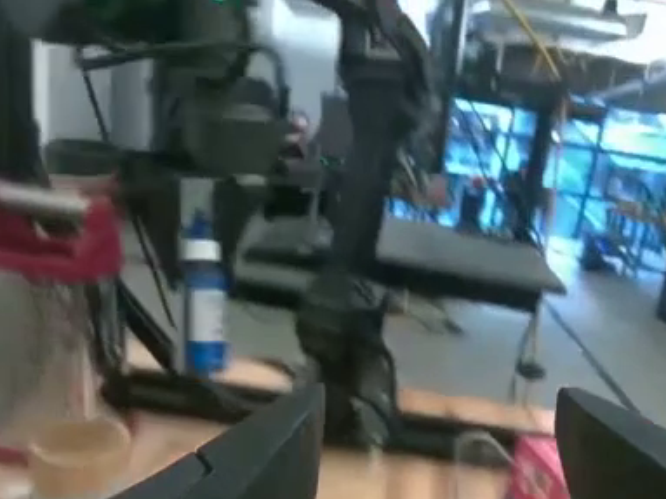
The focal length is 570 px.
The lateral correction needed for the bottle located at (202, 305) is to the left.
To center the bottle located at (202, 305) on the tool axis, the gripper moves 14.8 cm to the left and 8.0 cm down.
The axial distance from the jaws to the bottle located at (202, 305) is 27.3 cm.
